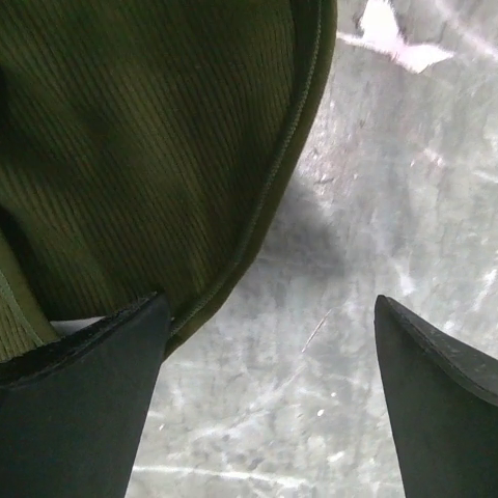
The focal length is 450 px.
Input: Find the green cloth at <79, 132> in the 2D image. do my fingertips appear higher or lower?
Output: lower
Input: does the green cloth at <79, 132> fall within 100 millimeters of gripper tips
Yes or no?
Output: yes
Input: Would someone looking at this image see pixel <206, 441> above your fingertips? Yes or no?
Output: no
